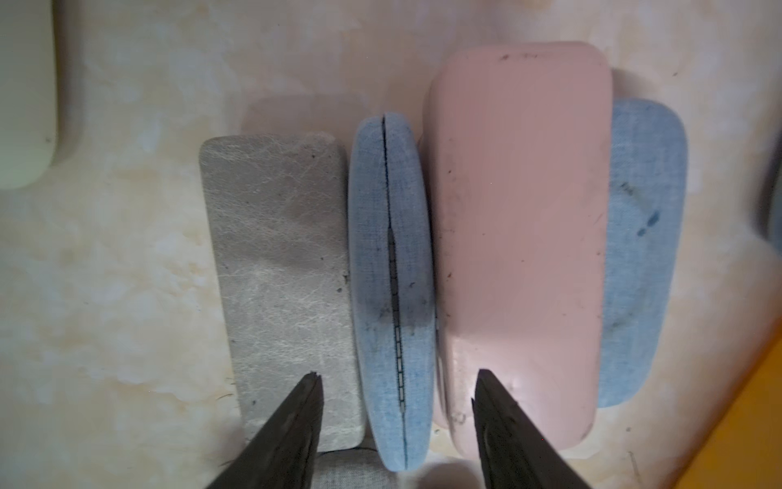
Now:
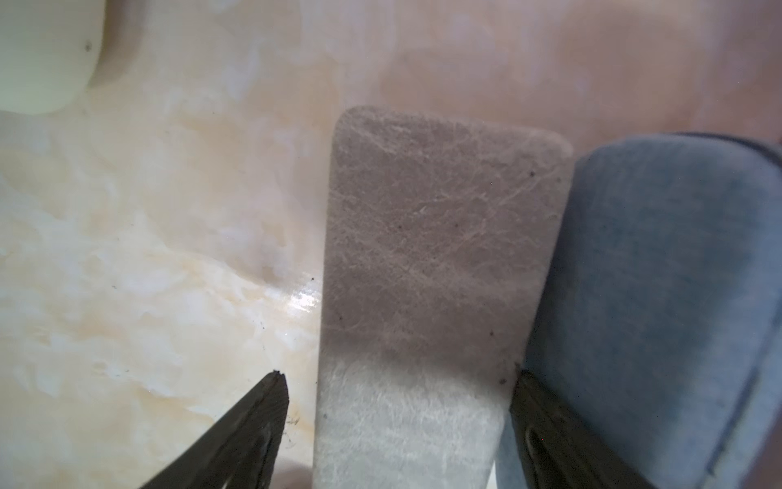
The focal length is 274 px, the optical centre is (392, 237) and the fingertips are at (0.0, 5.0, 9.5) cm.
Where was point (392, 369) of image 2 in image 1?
[267, 296]
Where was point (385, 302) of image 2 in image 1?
[251, 251]
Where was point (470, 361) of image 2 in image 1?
[315, 280]
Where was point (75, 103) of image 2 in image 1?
[45, 177]
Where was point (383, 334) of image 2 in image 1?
[255, 273]
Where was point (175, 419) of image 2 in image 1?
[146, 402]
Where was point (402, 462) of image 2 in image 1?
[293, 366]
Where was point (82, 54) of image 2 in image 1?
[44, 145]
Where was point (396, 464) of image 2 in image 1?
[290, 369]
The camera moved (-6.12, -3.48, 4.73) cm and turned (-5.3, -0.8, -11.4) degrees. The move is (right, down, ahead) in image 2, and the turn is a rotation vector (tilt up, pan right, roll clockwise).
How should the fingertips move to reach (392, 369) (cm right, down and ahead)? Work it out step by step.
Same point in image 1: (267, 296)
Lens distortion: small
Without the rotation = (267, 296) rotated by (5.3, 0.8, 11.4) degrees = (266, 245)
Disparity in x = 266 - 392 = -126 px
Pixels from centre = 266 - 392 = -126 px
Depth = (focal length × move right - pixels from centre × move ahead) / disparity = (274 × (-6.12) - (-126) × 4.73) / (-126) = (-1676.88 - (-595.98)) / (-126) = -1080.9 / (-126) = 8.6 cm
Right of the camera ≈ 0.0 cm
Down from the camera ≈ 3.9 cm
From the fingertips = (right, down, depth) - fingertips = (0.0, 3.9, 8.6) - (0.0, 5.0, 9.5) = (0.0, -1.1, -0.9) cm
Would the fingertips close on that exact spot? maybe
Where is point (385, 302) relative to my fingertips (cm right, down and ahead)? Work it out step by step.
Same point in image 1: (251, 251)
Lens distortion: small
Without the rotation = (251, 251) rotated by (5.3, 0.8, 11.4) degrees = (258, 198)
Disparity in x = 258 - 385 = -127 px
Pixels from centre = 258 - 392 = -134 px
Depth = (focal length × move right - pixels from centre × move ahead) / disparity = (274 × (-6.12) - (-134) × 4.73) / (-127) = (-1676.88 - (-633.82)) / (-127) = -1043.06 / (-127) = 8.2 cm
Right of the camera = (x - centre x) × depth / focal length = (385 - 392) × 8.2 / 274 = -0.2 cm
Down from the camera = (y - centre y) × depth / focal length = (302 - 237) × 8.2 / 274 = 1.9 cm
From the fingertips = (right, down, depth) - fingertips = (-0.2, 1.9, 8.2) - (0.0, 5.0, 9.5) = (-0.2, -3.1, -1.3) cm
Would the fingertips close on that exact spot? no
